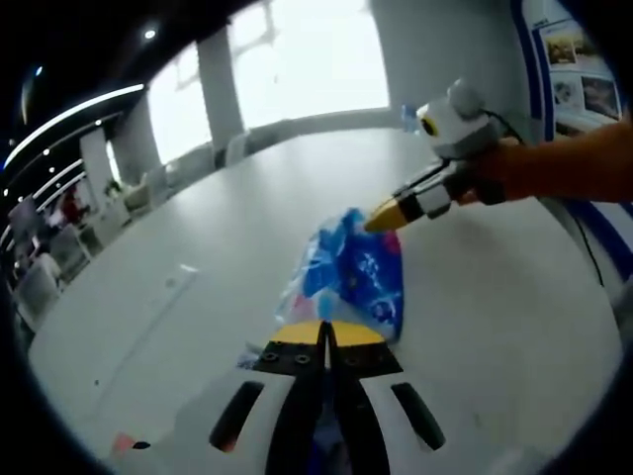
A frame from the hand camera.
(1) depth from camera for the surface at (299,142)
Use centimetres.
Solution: Roughly 130.8 centimetres
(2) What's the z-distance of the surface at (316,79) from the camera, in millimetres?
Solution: Roughly 1793 millimetres
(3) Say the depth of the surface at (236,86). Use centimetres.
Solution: Roughly 200.9 centimetres
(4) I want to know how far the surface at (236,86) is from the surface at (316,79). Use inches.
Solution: Roughly 41.8 inches
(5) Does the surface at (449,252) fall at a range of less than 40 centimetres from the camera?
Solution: Yes
